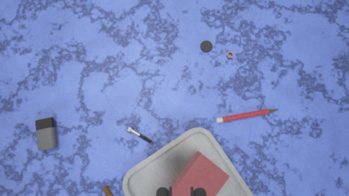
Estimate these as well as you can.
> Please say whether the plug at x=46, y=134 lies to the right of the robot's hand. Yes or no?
no
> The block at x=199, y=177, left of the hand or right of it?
right
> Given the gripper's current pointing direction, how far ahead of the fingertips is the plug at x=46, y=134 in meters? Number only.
0.174
